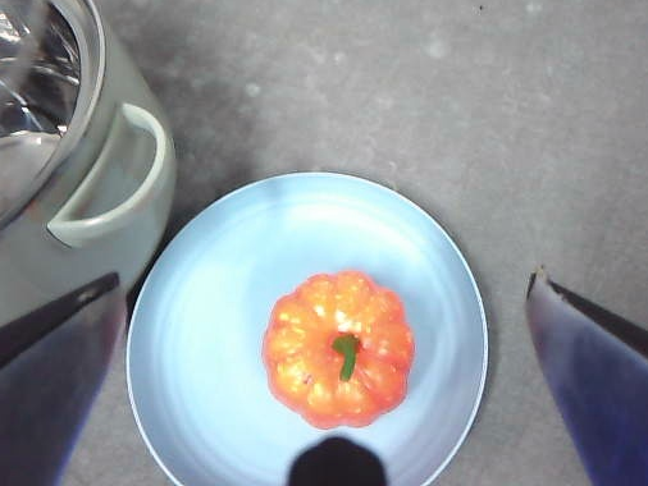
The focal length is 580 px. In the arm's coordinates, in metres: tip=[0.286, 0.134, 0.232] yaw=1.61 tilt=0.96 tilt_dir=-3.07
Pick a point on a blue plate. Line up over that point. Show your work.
Blue plate: at (213, 425)
Spot straight below the gripper: (337, 432)
Offset right in the image ≈ -0.069 m
Offset up in the image ≈ 0.010 m
Image right, in the arm's axes = (cos(yaw), sin(yaw)) = (cos(1.61), sin(1.61)) = (-0.039, 0.999)
Image up, in the arm's axes = (-sin(yaw), cos(yaw)) = (-0.999, -0.039)
Move = offset right × image right + offset up × image up = -0.069 × (-0.039, 0.999) + 0.010 × (-0.999, -0.039) = (-0.007, -0.069) m
Goal = tip + move = (0.286, 0.134) + (-0.007, -0.069) = (0.279, 0.065) m
Length of the move = √((-0.007)² + (-0.069)²) = 0.069 m
Lined up before the move (within 0.02 m)? 0.069 ≥ 0.02, so no
